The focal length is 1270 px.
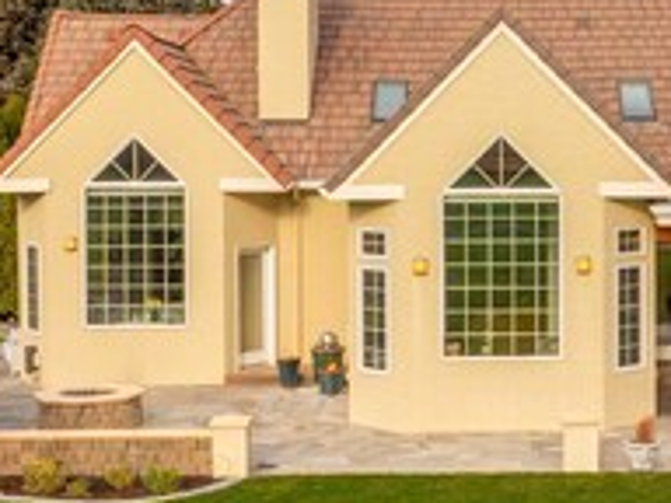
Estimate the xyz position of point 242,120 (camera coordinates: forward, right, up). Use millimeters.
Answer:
(23495, -1586, 2370)

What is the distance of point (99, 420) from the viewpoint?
18.2 m

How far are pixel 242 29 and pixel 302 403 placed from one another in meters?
8.33

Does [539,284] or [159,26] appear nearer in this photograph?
[539,284]

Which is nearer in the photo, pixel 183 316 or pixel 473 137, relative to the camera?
pixel 473 137

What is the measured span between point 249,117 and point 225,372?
4713 millimetres

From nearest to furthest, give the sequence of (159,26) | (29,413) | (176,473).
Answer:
1. (176,473)
2. (29,413)
3. (159,26)

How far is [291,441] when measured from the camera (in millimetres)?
18145

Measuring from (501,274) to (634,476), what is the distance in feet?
13.4

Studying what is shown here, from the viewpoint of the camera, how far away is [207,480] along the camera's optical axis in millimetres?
16181

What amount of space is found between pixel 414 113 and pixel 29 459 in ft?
22.5

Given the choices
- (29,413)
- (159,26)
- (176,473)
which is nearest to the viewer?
(176,473)

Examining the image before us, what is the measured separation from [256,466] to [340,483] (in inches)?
58.4

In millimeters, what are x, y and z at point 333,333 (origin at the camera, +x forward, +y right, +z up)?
(23205, 34, -1452)

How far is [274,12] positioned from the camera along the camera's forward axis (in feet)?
77.5

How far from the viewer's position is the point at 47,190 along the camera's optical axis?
22.7 m

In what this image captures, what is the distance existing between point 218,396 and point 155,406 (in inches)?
47.0

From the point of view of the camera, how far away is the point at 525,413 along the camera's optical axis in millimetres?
18437

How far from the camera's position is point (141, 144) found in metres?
22.6

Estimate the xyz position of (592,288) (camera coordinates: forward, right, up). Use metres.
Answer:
(18.11, 3.70, -0.54)

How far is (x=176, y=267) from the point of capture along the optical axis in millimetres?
22750

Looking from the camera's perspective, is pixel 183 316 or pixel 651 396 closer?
pixel 651 396

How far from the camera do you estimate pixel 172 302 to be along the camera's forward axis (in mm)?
22838
